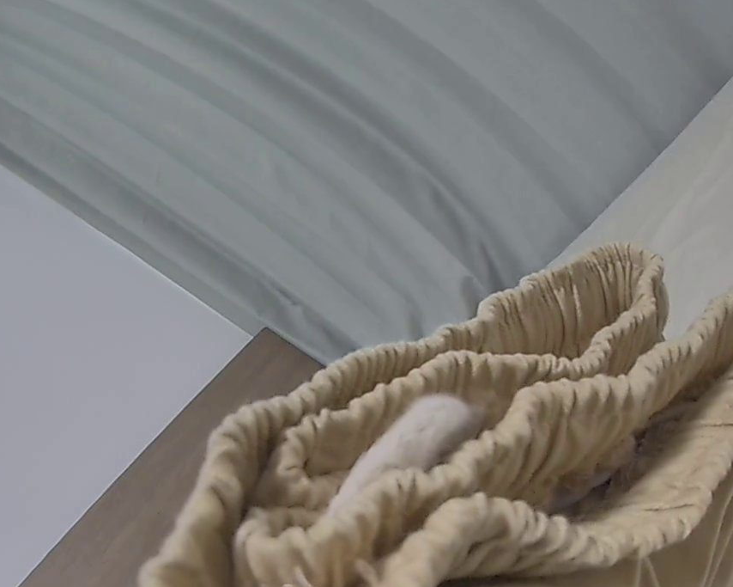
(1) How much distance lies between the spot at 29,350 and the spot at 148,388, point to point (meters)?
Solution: 0.368
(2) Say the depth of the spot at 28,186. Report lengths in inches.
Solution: 57.3
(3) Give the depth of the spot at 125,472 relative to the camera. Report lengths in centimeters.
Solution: 87.5
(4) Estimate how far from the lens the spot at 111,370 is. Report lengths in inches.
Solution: 43.4
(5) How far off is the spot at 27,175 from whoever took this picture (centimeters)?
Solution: 142.7
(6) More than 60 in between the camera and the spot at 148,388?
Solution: Nope
